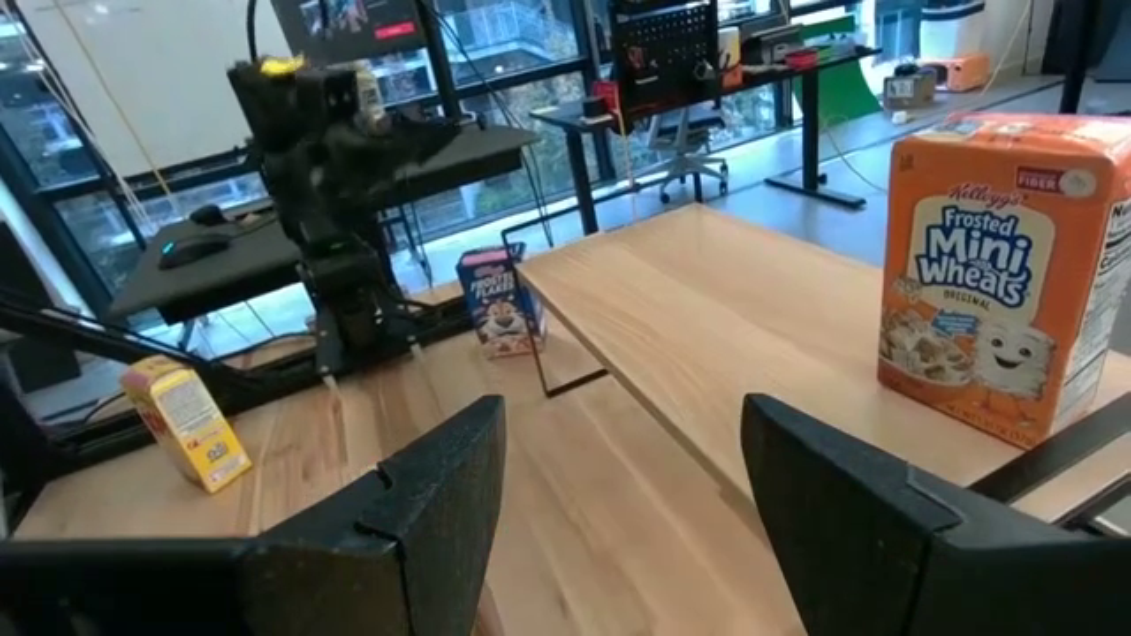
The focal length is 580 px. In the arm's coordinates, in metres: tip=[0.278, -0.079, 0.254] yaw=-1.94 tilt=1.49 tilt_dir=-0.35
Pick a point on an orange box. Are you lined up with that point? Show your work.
Orange box: pixel (1008, 265)
Where the gripper would land if it went straight down: below the picture
Offset right in the picture ≈ 0.143 m
Offset up in the picture ≈ 0.107 m
Picture right, in the arm's axes = (cos(yaw), sin(yaw)) = (cos(-1.94), sin(-1.94)) = (-0.361, -0.933)
Picture up, in the arm's axes = (-sin(yaw), cos(yaw)) = (0.933, -0.361)
Move = offset right × picture right + offset up × picture up = 0.143 × (-0.361, -0.933) + 0.107 × (0.933, -0.361) = (0.048, -0.172) m
Goal = tip + move = (0.278, -0.079) + (0.048, -0.172) = (0.326, -0.251) m
Length of the move = √(0.048² + (-0.172)²) = 0.179 m
Lined up (within 0.02 m)? 0.179 ≥ 0.02, so no
